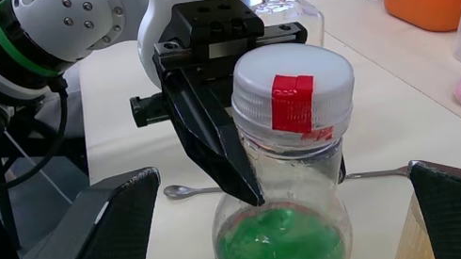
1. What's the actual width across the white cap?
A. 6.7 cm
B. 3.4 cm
B
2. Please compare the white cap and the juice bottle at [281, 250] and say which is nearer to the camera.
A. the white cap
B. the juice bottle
A
